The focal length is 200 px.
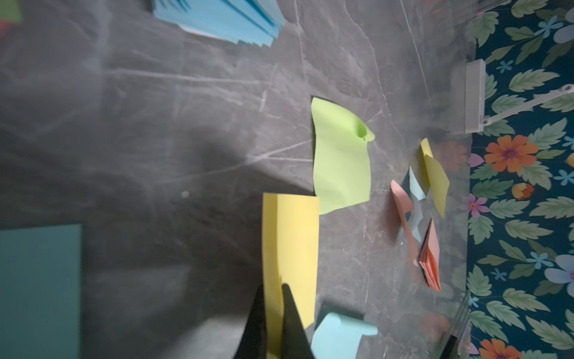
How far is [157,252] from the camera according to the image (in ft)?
0.262

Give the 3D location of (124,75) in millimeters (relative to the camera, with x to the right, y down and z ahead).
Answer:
(-55, -35, 72)

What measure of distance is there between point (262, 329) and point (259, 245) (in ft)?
0.156

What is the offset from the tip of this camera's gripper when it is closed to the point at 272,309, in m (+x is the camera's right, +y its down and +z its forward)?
(-0.002, -0.009, -0.025)

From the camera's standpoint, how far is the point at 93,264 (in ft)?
0.223

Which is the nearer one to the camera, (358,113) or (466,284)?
(358,113)

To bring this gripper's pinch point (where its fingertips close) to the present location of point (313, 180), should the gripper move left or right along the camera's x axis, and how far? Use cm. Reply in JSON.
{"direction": "right", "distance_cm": 2.4}

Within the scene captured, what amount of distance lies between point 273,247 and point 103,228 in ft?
0.195

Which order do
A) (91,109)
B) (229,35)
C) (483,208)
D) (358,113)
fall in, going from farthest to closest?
(483,208)
(358,113)
(229,35)
(91,109)

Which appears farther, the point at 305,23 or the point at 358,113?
the point at 358,113

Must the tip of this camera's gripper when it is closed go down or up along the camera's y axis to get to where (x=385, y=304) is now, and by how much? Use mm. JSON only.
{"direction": "down", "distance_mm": 73}

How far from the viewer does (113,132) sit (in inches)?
2.77

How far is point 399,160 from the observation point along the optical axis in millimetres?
228

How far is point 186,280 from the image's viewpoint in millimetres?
87

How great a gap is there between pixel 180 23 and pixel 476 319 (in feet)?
2.979

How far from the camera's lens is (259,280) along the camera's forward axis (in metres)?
0.111

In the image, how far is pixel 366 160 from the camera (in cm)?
18.0

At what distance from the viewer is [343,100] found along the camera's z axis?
0.512ft

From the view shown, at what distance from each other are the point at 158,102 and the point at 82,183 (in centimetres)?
3.7

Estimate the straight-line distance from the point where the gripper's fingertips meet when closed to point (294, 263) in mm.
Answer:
19

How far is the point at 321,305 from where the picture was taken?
14.6 cm

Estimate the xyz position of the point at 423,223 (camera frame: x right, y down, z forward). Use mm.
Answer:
(211, 57, 289)

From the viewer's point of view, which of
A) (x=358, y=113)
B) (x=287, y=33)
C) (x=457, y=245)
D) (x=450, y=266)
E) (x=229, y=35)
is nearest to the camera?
(x=229, y=35)

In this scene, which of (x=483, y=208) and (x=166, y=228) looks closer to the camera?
(x=166, y=228)

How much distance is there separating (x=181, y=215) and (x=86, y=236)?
30mm

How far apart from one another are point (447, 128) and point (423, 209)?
0.170 m

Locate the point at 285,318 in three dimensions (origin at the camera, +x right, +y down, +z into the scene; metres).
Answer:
(0.003, 0.046, 0.071)
